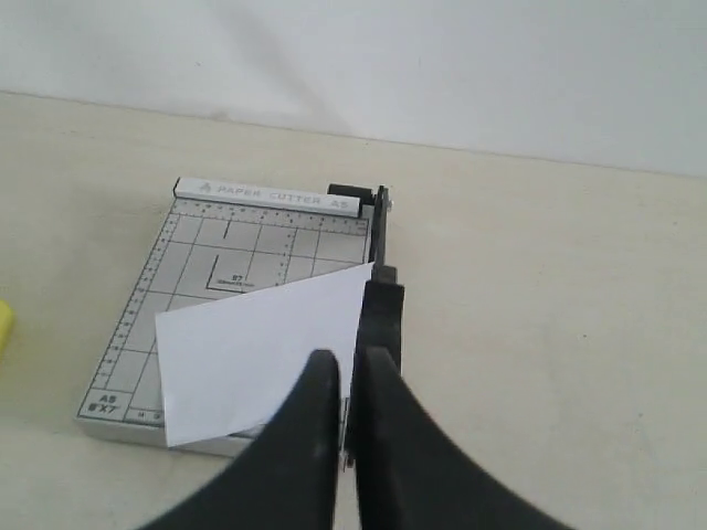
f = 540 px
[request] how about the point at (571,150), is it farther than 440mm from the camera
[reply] Yes
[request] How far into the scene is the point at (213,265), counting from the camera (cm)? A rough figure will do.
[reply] 44
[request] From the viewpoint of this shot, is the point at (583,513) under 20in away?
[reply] Yes
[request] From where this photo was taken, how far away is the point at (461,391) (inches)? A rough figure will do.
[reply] 16
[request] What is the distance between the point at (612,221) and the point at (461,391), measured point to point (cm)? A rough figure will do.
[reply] 25
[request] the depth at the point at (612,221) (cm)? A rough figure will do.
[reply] 54
